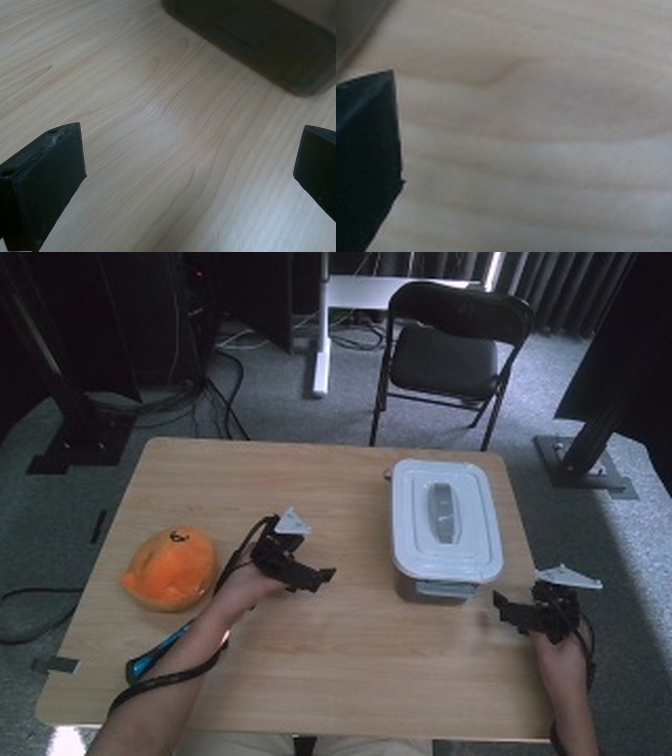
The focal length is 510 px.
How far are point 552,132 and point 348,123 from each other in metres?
0.067

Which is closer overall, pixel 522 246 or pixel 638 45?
pixel 522 246

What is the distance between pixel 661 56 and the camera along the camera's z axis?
139 millimetres

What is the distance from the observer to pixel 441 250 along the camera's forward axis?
0.122 m

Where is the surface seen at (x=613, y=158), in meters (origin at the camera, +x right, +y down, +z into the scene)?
(0.028, 0.008, 0.128)

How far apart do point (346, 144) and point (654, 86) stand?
0.089 meters

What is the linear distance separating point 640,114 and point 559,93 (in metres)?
0.023

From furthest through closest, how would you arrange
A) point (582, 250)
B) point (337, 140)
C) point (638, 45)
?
point (638, 45) > point (582, 250) > point (337, 140)

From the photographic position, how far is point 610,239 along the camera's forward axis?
0.391 feet

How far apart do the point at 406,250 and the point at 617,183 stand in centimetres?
5.3

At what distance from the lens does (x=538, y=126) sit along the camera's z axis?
133 mm

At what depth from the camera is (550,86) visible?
13.8 centimetres

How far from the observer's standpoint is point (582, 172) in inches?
4.99

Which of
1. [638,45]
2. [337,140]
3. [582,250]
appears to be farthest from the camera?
[638,45]

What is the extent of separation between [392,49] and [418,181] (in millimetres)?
42

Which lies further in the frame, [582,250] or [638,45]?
[638,45]

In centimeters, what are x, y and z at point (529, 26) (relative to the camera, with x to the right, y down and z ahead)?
(0.8, -3.0, 14.8)

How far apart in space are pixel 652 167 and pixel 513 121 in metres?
0.038

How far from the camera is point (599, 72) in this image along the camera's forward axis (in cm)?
13.9

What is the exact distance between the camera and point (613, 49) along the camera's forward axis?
0.465 feet

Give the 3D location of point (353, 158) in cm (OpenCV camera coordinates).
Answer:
(-2.2, 0.5, 7.6)

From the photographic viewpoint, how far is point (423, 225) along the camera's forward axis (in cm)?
12.5

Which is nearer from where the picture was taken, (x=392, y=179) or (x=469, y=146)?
(x=392, y=179)
